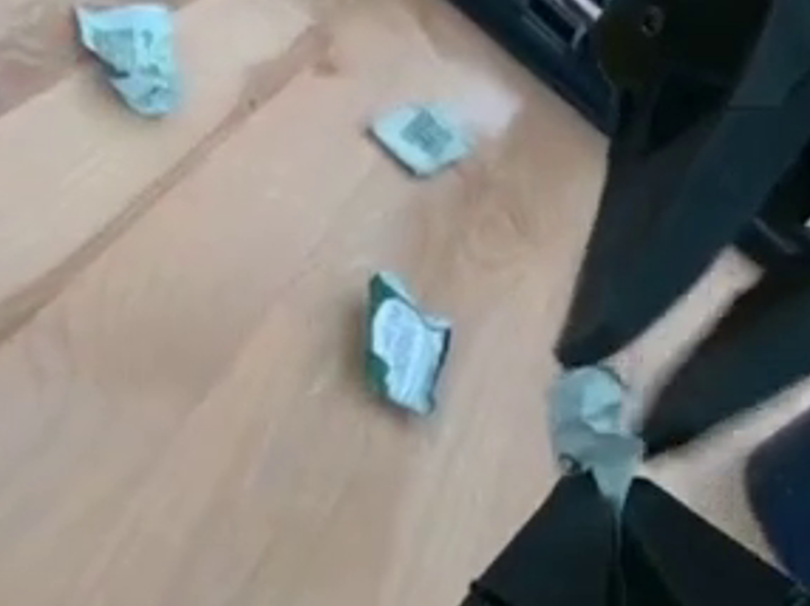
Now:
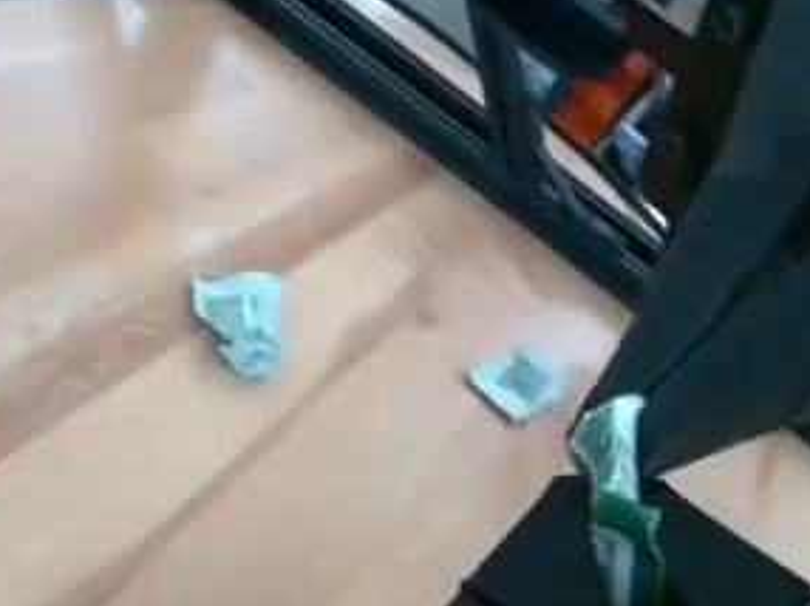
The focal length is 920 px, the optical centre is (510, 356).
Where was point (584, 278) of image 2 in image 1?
[485, 37]
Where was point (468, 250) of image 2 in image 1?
out of view
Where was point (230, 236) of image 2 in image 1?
out of view
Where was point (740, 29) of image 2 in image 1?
moved
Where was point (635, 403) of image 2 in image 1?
moved
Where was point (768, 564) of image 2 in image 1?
on the gripper
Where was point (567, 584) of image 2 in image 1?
on the gripper
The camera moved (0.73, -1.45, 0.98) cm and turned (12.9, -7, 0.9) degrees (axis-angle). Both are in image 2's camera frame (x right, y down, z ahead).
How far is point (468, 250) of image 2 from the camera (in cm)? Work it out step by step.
Match in image 1: out of view, so can't triangulate
Depth ≈ 46.9 cm
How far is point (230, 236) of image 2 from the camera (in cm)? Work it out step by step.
Match in image 1: out of view, so can't triangulate
Depth ≈ 36.4 cm
